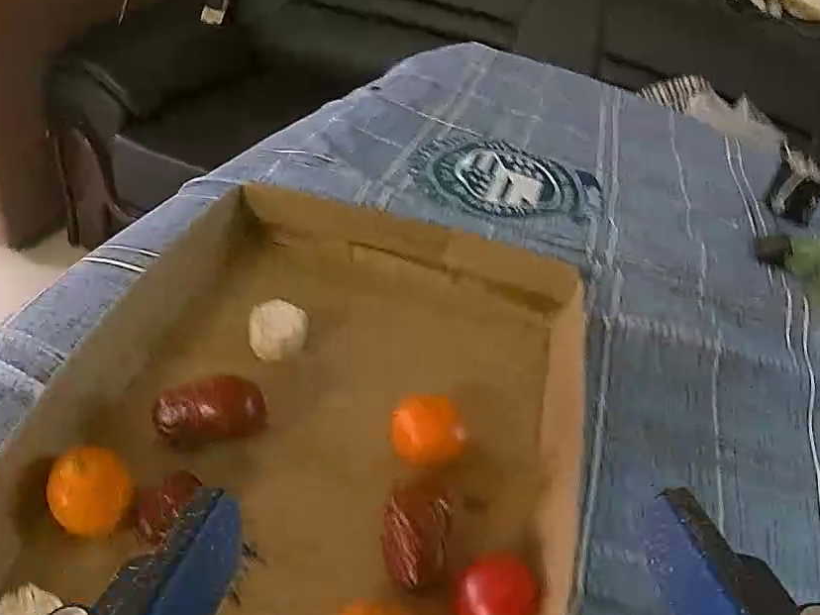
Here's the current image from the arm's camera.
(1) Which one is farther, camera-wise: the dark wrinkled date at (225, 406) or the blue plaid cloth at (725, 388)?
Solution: The blue plaid cloth.
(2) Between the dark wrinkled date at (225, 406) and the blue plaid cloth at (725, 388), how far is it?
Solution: 0.272 m.
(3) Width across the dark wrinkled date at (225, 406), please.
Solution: 0.025 m.
